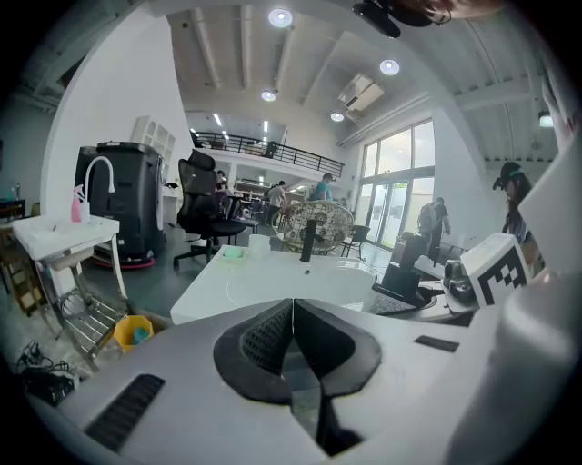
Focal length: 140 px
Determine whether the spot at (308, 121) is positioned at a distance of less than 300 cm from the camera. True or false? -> false
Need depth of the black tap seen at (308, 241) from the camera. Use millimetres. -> roughly 557 mm
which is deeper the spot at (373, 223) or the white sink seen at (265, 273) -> the spot at (373, 223)
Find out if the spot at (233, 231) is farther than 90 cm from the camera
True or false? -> true
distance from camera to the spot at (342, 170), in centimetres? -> roughly 611.2 cm
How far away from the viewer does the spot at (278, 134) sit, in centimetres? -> roughly 505.3 cm
